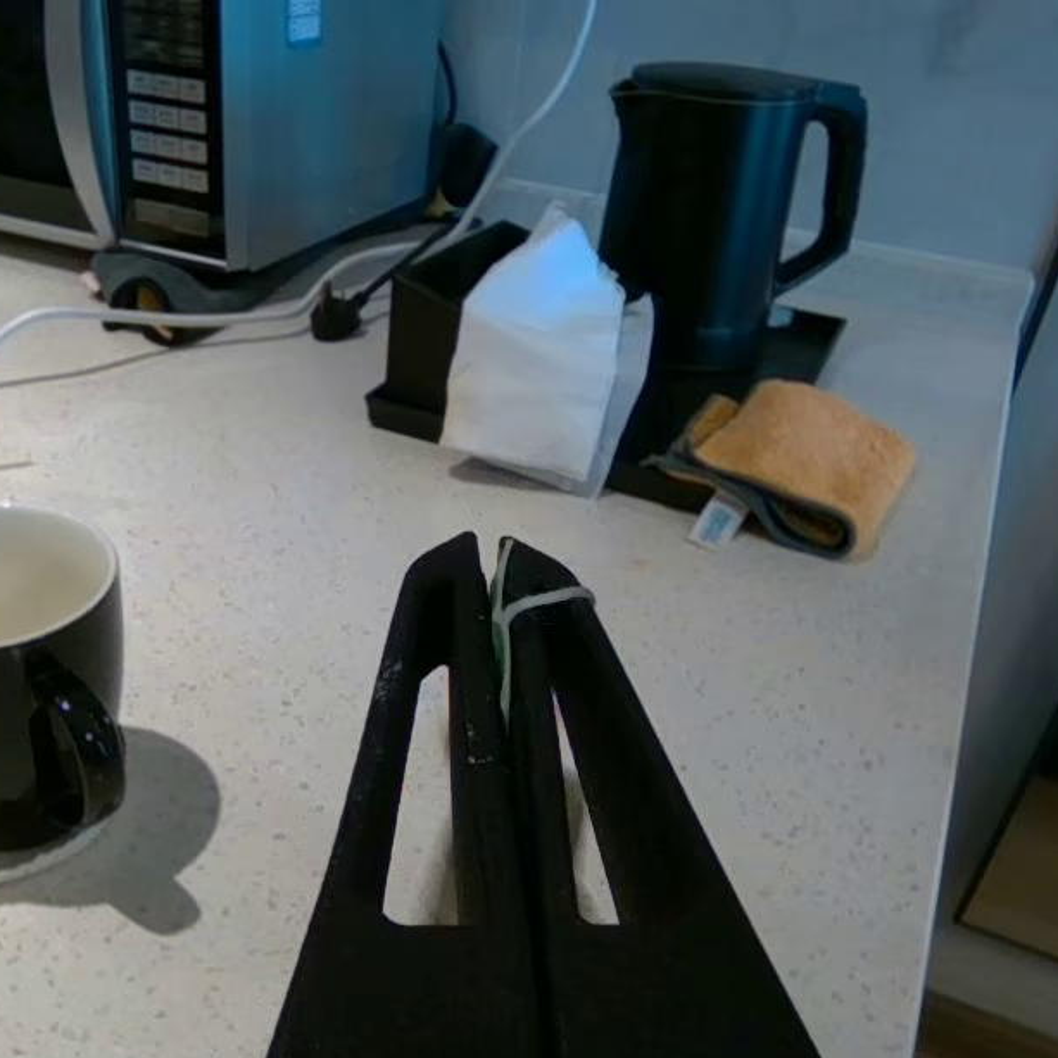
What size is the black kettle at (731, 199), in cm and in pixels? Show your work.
Real size ≈ 19.0 cm
Opposite edges: (719, 369), (742, 67)
Apparent size = √((742 − 719)² + (369 − 67)²) = 303 px
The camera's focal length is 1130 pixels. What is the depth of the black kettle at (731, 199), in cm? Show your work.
Depth = focal length × real size / apparent size = 1130 × 19.0 / 303 = 70.9 cm
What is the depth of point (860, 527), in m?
0.578
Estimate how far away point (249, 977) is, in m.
0.351
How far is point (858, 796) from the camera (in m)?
0.441
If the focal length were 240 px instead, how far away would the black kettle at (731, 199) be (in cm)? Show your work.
Depth = focal length × real size / apparent size = 240 × 19.0 / 303 = 15.0 cm
